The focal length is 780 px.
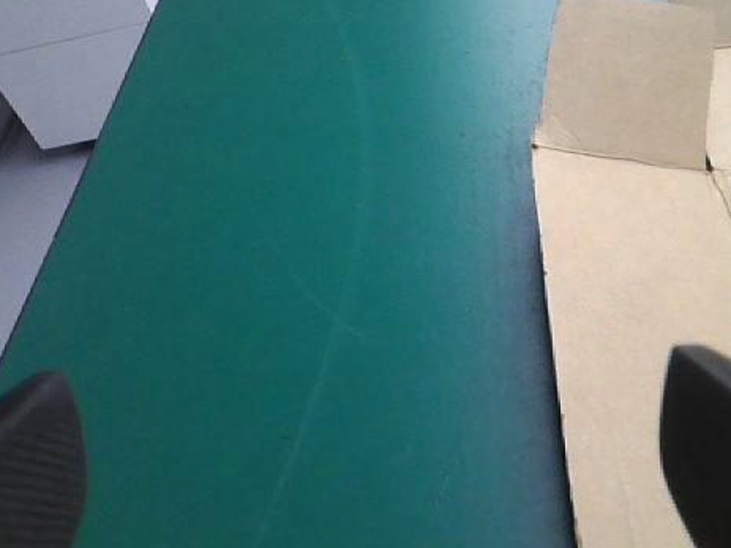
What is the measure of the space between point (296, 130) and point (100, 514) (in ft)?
0.844

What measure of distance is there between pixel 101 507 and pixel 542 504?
0.654 ft

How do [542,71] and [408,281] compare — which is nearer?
[408,281]

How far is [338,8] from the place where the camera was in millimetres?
585

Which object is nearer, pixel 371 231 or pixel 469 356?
pixel 469 356

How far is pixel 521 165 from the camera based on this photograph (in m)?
0.446

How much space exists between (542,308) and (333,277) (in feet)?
0.366

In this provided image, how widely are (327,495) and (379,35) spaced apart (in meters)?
0.337

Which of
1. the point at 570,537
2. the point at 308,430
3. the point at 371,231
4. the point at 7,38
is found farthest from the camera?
the point at 7,38

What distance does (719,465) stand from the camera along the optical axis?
10.5cm

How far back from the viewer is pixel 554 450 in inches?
13.49

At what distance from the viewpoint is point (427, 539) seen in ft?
1.090

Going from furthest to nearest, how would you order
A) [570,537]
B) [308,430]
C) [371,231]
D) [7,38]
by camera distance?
[7,38] → [371,231] → [308,430] → [570,537]

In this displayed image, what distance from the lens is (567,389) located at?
1.172 feet

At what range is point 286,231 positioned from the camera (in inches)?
17.84

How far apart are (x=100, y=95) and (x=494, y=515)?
1574 millimetres

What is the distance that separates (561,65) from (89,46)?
1.393 meters

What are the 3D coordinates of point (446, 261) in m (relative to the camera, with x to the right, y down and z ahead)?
(0.043, -0.007, 0.415)

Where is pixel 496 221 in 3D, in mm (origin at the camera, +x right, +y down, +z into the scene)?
(71, -28, 424)

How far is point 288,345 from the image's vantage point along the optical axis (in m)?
0.405

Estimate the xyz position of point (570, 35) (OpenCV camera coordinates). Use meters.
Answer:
(0.112, -0.130, 0.420)

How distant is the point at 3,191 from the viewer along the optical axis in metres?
1.780

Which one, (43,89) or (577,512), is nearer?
(577,512)
